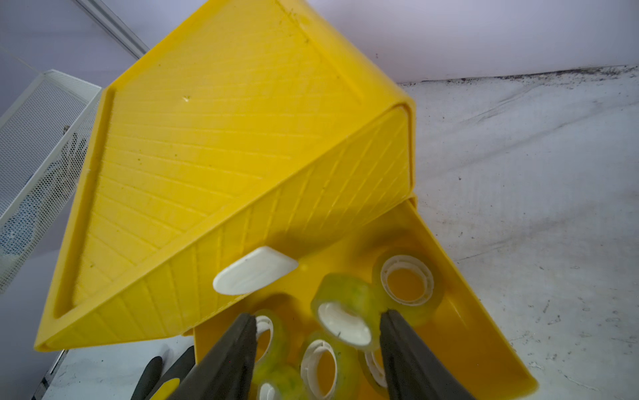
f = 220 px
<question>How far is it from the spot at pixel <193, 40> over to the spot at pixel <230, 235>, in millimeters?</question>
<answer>roughly 166 mm</answer>
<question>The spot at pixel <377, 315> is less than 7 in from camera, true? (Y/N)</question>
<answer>Y</answer>
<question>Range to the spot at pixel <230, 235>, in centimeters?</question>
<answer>roughly 9.4 cm</answer>
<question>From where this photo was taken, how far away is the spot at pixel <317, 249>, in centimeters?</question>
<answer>roughly 13.9 cm</answer>
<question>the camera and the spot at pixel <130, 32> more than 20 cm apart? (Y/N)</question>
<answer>Y</answer>
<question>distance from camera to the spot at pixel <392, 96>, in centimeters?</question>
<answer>roughly 7.5 cm</answer>
